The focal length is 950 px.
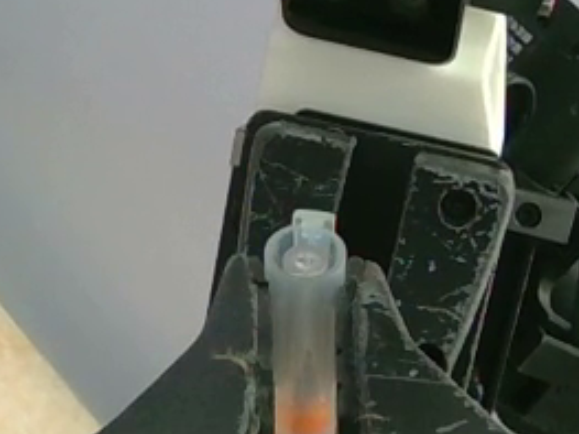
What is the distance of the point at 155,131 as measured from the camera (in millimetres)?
797

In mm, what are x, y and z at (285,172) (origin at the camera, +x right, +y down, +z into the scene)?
(-1, -10, 205)

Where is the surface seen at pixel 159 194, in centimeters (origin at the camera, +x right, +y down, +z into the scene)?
(-10.9, -1.9, 80.8)

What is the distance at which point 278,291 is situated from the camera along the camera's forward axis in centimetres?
12.9

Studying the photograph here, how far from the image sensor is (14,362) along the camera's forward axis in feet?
2.402

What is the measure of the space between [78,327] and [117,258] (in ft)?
0.235

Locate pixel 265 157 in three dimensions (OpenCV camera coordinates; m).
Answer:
(-0.005, -0.013, 0.206)

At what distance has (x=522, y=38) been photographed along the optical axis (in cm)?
27.2

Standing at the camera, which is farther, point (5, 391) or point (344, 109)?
point (5, 391)

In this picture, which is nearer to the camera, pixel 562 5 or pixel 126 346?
pixel 562 5

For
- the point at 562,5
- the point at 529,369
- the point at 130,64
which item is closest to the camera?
the point at 562,5

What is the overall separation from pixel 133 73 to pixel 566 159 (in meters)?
0.561

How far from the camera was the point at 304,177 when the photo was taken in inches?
8.05

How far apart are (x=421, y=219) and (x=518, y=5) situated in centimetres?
5.6

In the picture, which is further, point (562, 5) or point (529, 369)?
point (529, 369)

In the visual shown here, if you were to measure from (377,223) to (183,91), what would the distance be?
1.963 feet

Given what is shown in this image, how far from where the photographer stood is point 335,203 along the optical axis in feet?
0.670

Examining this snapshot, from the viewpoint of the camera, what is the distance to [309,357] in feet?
0.402

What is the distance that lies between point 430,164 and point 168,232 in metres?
0.627

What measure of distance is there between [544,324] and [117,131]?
22.06 inches

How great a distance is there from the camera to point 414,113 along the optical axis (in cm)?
22.0

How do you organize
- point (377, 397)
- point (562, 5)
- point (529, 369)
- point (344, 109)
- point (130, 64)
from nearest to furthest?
point (377, 397) < point (344, 109) < point (562, 5) < point (529, 369) < point (130, 64)

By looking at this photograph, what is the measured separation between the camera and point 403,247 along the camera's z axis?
0.200m
